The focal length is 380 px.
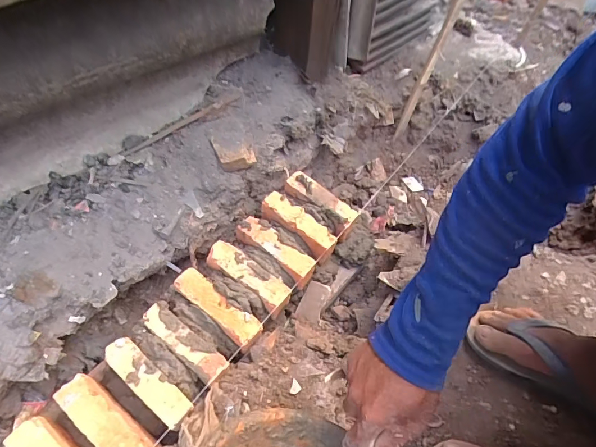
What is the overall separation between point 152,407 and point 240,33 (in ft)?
2.460

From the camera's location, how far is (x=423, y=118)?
4.051ft

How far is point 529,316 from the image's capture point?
60.0cm

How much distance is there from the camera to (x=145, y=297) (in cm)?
81.9

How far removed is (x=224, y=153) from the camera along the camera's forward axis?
30.63 inches

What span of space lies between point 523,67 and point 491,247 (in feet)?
3.856

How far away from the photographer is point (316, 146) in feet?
3.265

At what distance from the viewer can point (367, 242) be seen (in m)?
0.867

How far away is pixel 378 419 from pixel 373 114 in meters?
0.897

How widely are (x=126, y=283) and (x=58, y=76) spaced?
0.354 meters

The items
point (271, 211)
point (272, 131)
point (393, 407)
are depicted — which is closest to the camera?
point (393, 407)

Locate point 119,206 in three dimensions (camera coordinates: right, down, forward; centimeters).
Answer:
(-32.1, -3.0, 69.2)

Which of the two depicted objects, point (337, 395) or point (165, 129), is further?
point (165, 129)

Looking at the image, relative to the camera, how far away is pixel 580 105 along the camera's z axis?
0.290 m

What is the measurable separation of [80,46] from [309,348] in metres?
0.645

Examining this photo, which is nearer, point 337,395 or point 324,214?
point 337,395

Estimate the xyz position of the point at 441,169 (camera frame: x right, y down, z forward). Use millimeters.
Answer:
(471, -177, 1257)

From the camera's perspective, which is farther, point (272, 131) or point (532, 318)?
point (272, 131)

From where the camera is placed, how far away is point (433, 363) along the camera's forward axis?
14.26 inches

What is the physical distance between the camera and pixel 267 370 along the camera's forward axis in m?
0.635

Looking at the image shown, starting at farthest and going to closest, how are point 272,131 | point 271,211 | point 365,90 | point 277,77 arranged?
1. point 365,90
2. point 277,77
3. point 272,131
4. point 271,211

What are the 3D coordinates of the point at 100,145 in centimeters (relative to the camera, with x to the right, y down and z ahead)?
(-38.4, -15.3, 74.8)

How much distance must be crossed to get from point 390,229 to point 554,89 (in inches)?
28.83
